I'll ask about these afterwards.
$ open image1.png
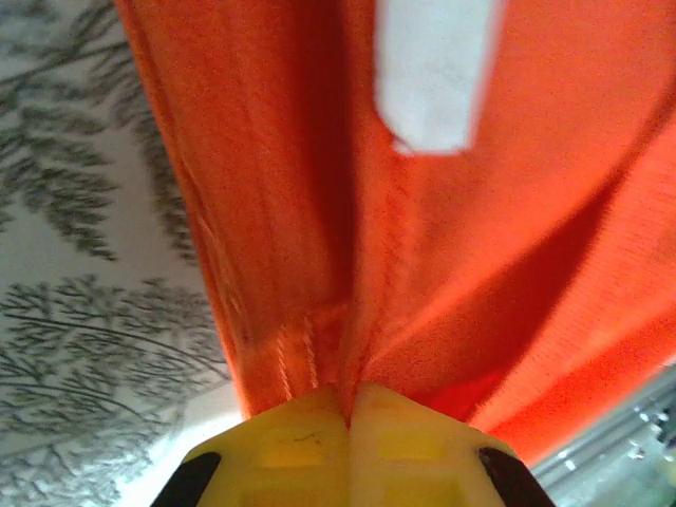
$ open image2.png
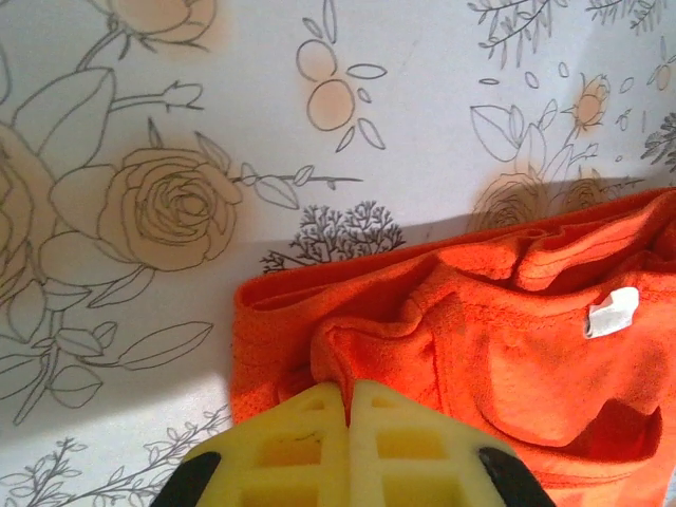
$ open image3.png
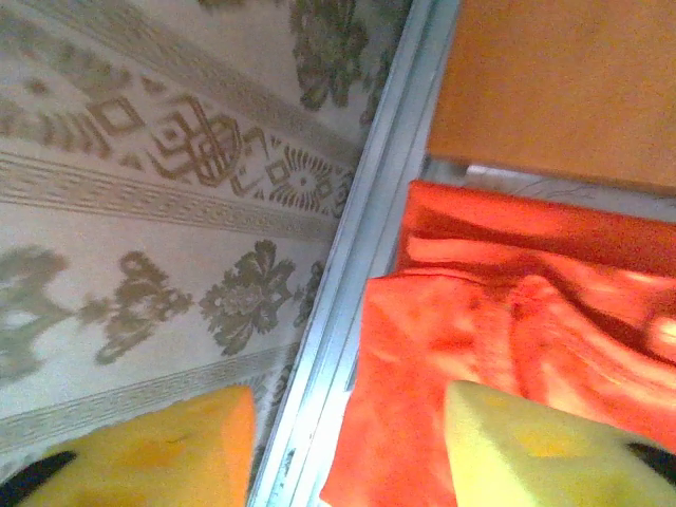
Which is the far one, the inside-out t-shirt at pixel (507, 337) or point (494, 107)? It's point (494, 107).
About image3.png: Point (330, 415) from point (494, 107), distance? Looks like 215 millimeters.
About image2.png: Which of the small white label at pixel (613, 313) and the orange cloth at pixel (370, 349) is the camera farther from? Farther: the small white label
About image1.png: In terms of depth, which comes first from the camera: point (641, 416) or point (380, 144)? The closer one is point (380, 144).
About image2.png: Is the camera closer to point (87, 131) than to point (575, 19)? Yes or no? yes
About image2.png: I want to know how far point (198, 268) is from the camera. About 91 millimeters from the camera.
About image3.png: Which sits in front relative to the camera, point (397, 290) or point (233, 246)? Point (397, 290), I think.
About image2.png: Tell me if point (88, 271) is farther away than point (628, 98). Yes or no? no
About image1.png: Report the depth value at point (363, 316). 85 millimeters from the camera.
